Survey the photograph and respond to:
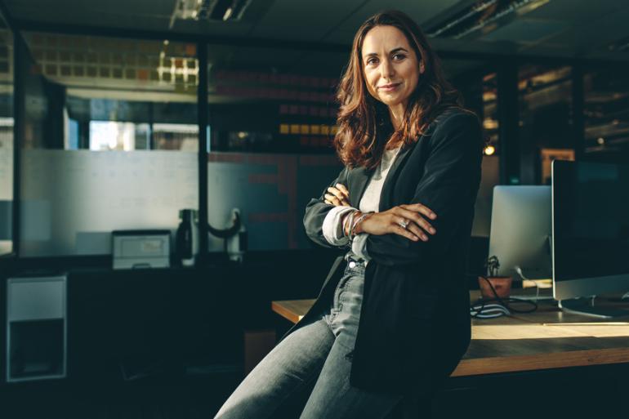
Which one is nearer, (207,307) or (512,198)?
(512,198)

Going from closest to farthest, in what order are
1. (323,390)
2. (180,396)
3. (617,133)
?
(323,390), (180,396), (617,133)

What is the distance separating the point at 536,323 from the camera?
187cm

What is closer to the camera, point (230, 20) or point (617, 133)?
point (230, 20)

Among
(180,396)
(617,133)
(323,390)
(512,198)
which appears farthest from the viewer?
(617,133)

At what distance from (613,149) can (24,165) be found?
5.08m

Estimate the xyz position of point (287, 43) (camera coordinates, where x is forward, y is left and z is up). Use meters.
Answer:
(4.66, 0.22, 1.35)

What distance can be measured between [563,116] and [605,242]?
12.3 feet

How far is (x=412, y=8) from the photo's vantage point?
394 centimetres

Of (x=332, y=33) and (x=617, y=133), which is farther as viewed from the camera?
(x=617, y=133)

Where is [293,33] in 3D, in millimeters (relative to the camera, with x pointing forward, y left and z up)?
(4516, 164, 1384)

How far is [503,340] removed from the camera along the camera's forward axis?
159 cm

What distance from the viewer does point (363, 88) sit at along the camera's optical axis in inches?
60.5

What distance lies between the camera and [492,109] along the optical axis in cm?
530

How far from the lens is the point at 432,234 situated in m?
1.22

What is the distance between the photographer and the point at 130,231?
4227 mm

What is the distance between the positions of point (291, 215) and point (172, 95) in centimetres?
133

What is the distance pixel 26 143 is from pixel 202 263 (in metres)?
1.55

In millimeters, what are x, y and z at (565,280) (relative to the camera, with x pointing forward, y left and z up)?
(1957, -858, -243)

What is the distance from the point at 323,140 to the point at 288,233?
83 centimetres

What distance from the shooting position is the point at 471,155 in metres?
1.27

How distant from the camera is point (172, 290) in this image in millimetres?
4199

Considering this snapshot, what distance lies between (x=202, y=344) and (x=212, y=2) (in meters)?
2.41
